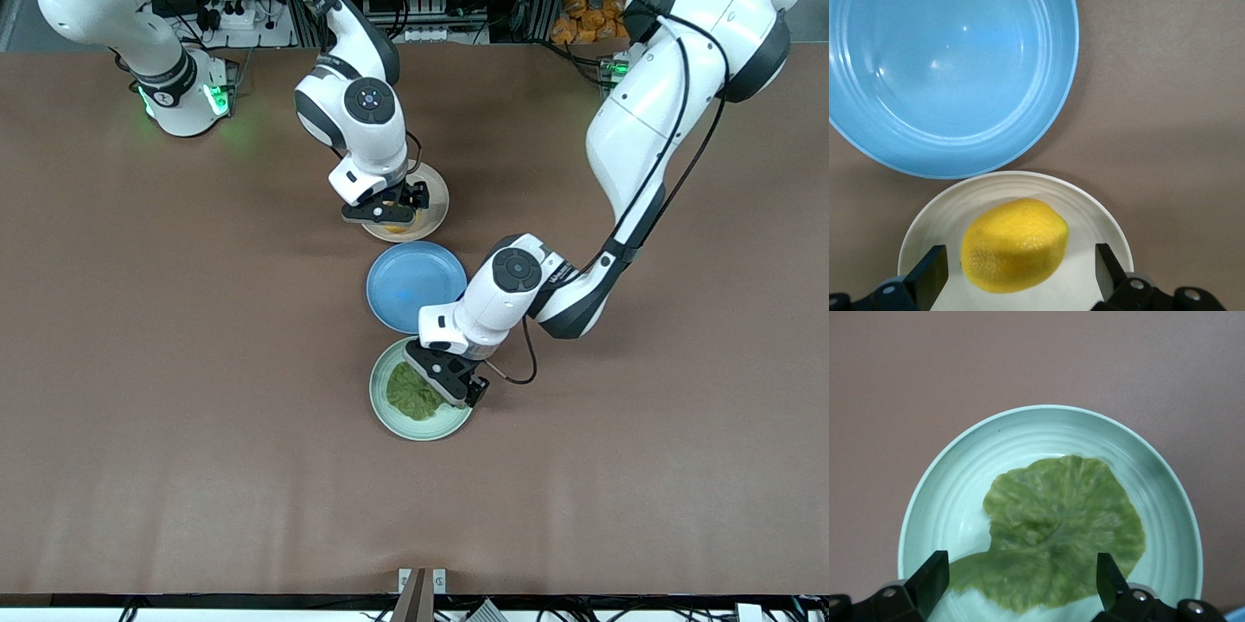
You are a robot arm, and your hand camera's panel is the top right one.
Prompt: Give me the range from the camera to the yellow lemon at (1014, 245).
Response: 0.167 m

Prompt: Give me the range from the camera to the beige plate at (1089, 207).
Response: 0.203 m

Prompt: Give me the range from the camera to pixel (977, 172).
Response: 0.193 m

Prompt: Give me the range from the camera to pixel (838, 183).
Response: 0.226 m

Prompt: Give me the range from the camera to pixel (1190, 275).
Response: 0.233 m

